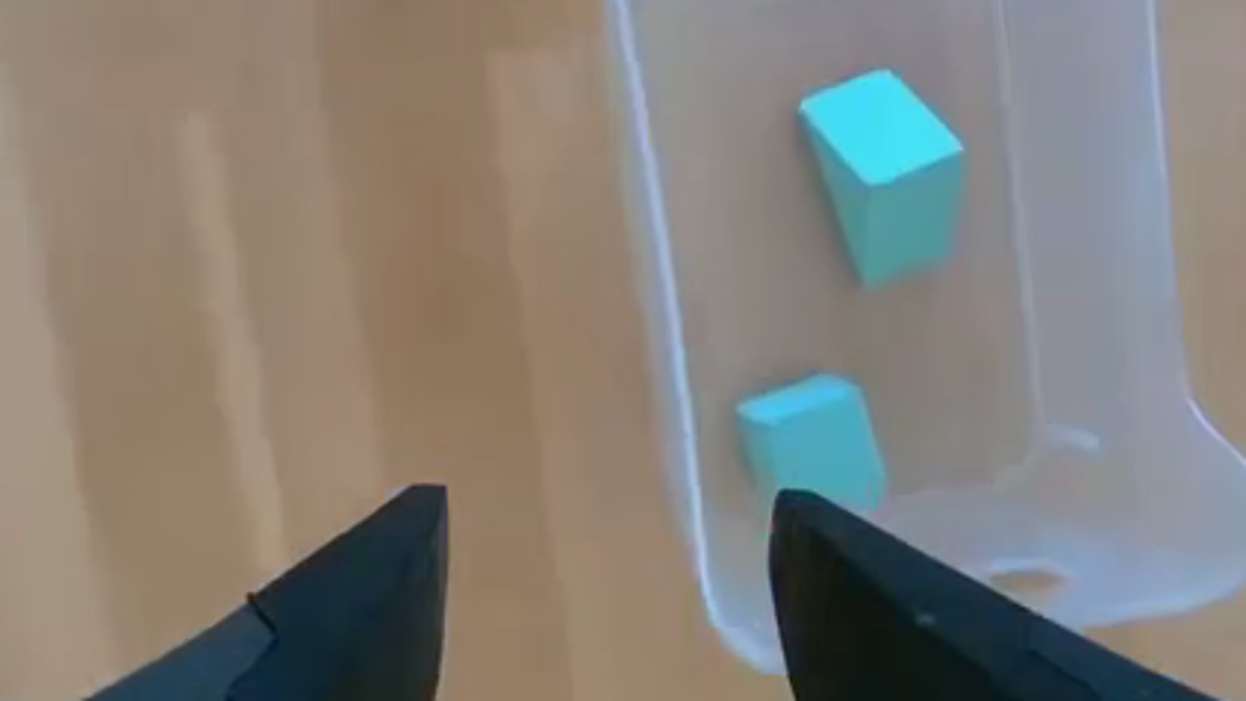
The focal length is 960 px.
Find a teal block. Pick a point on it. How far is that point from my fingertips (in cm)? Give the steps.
Where the fingertips would meet: at (616, 535), depth ≈ 11.0 cm
Teal block: at (888, 148), depth ≈ 26.5 cm
Ahead = object depth − fingertip depth = 26.5 − 11.0 = 15.5 cm
Right of the fingertips ≈ 9.0 cm
Down from the fingertips ≈ -8.0 cm
Total distance = √(ahead² + right² + down²) = √(15.5² + 9.0² + (-8.0)²) = 19.6 cm
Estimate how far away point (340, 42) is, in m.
0.284
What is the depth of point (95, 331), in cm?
28.8
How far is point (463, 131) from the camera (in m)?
0.287
